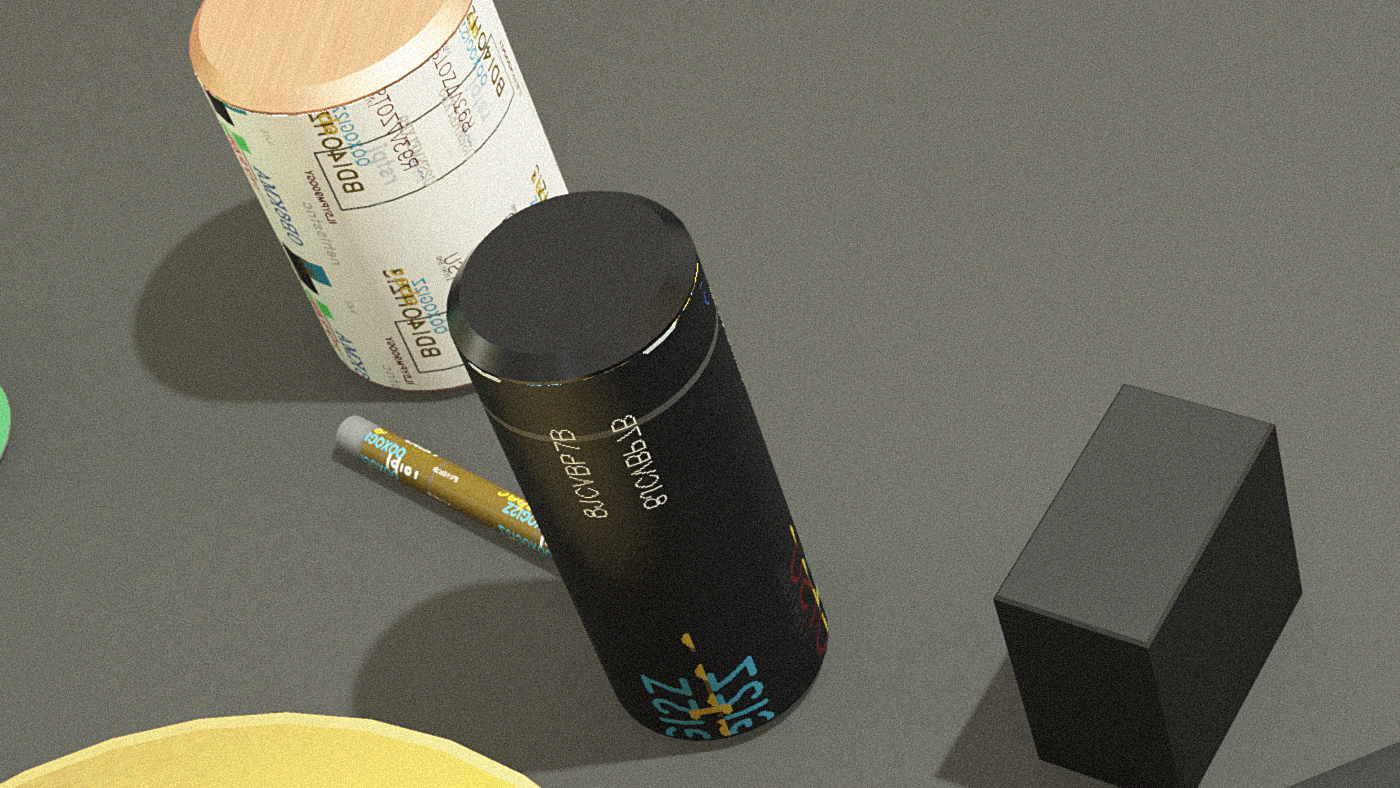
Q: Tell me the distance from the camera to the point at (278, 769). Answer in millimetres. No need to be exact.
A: about 661 millimeters
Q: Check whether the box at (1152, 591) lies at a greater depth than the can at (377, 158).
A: no
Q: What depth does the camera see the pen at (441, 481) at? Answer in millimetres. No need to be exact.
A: about 743 millimeters
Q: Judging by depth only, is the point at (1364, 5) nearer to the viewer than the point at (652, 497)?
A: no
